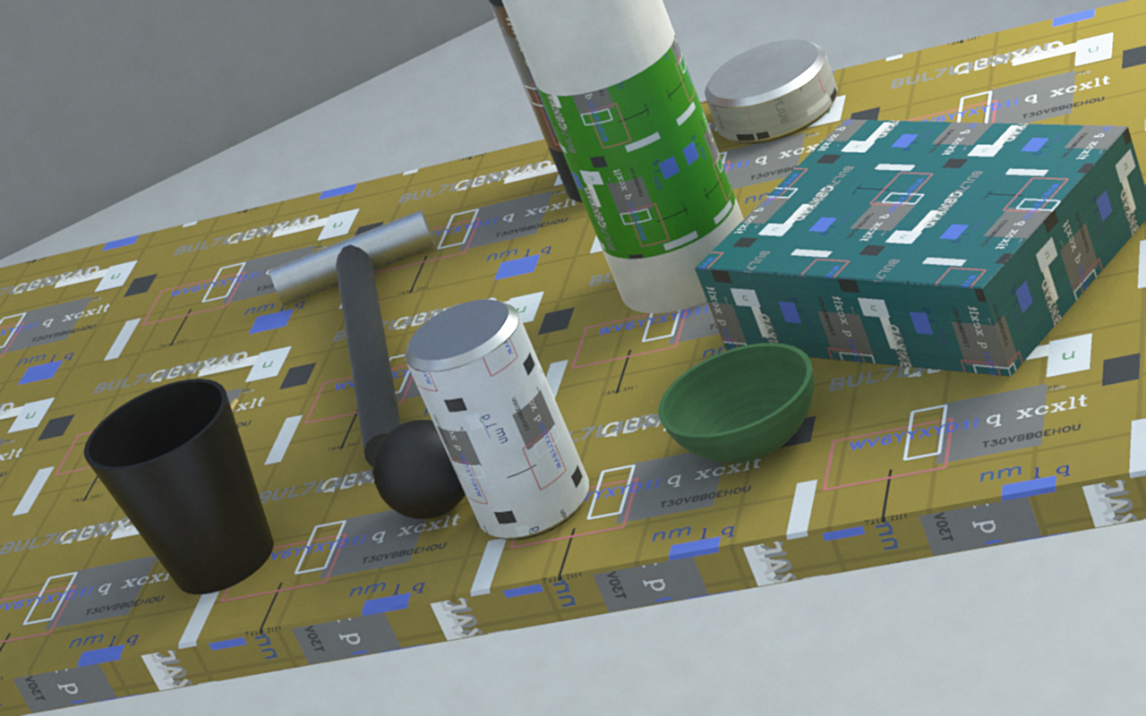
Operator: Who's closer to the camera, the can at (771,91) or the box at (928,242)?
Robot: box
Operator: Does the cup at (185,485) surpass 0.14 metres in width? Write 1 for yes and 0 for no.
Robot: 0
Operator: Distance of the ball at (416,472) from the lens, in metres?
Robot: 1.59
Operator: Tell me if the ball at (416,472) would slide into a 0.027 metres opening without touching the sides. Write 1 for yes and 0 for no.
Robot: 0
Operator: How long do you think the cup at (185,485) is, in metres?
Robot: 0.12
